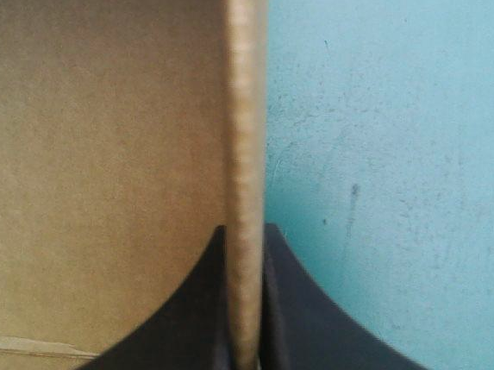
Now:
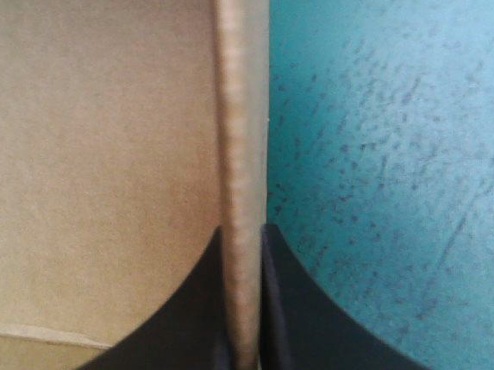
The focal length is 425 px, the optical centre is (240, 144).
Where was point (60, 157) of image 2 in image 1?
out of view
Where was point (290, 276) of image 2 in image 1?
on the gripper
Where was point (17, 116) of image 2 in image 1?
out of view
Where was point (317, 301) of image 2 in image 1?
on the gripper
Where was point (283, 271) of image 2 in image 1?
on the gripper
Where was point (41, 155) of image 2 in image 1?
out of view
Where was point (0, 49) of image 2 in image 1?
out of view
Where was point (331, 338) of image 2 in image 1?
on the gripper
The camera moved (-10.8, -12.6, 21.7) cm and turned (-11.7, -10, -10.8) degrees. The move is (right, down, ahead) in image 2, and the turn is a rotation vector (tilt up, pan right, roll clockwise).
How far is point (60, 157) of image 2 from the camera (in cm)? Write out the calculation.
In image 1: out of view, so can't triangulate
Depth ≈ 18.1 cm
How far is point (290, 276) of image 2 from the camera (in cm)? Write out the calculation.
In image 1: it moves with the camera, so can't triangulate
Depth ≈ 9.0 cm
